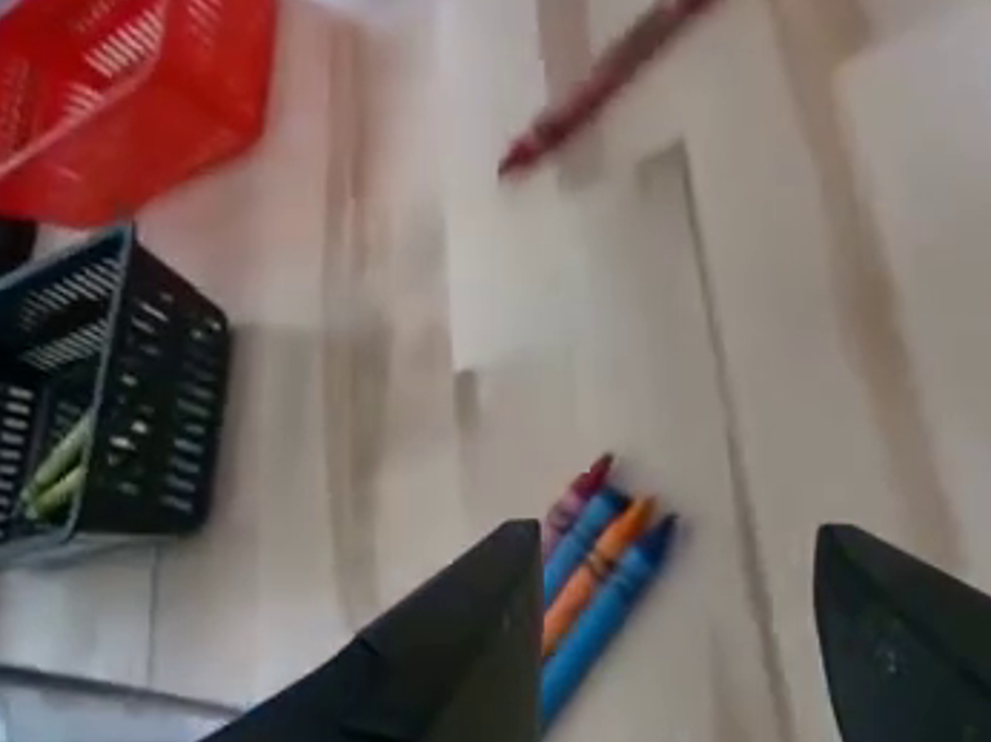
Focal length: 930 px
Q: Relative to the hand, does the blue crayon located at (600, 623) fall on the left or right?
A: Left
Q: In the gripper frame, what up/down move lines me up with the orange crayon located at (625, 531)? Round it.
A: Down by 5 cm
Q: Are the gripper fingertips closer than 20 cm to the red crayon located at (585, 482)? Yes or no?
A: Yes
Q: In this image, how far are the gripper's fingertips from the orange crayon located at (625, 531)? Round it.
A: 12 cm
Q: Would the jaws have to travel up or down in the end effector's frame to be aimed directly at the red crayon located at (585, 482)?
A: Down
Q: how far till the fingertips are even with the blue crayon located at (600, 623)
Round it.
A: 10 cm
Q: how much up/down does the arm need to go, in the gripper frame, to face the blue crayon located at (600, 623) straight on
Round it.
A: Down by 7 cm
